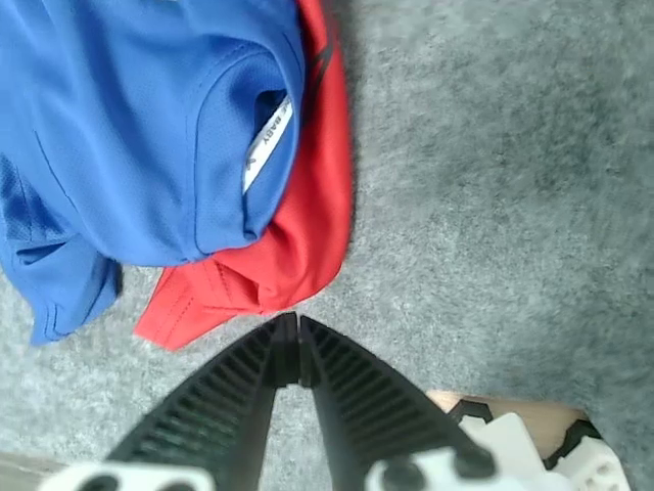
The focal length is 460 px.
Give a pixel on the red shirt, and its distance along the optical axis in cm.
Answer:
(307, 239), 19.0 cm

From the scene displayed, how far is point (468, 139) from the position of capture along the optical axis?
8.14 inches

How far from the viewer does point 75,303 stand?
235 mm

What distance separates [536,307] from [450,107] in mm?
100

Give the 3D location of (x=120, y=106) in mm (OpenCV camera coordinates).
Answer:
(-77, -52, 174)

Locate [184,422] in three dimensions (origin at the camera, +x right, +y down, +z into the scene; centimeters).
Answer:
(-2.7, 3.4, 8.8)

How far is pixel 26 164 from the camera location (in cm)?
19.4

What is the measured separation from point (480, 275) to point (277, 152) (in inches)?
4.33

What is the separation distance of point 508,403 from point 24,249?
251 mm

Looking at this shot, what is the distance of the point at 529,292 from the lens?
214mm

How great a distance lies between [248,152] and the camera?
185 millimetres

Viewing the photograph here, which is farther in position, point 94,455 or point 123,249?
point 94,455

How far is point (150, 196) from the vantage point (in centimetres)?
18.2

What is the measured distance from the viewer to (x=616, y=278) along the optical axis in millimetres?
207

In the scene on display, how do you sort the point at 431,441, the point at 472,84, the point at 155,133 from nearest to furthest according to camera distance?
the point at 431,441 < the point at 155,133 < the point at 472,84

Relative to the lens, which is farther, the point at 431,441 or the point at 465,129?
the point at 465,129

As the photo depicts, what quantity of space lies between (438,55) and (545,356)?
146 millimetres

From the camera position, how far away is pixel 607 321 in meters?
0.211
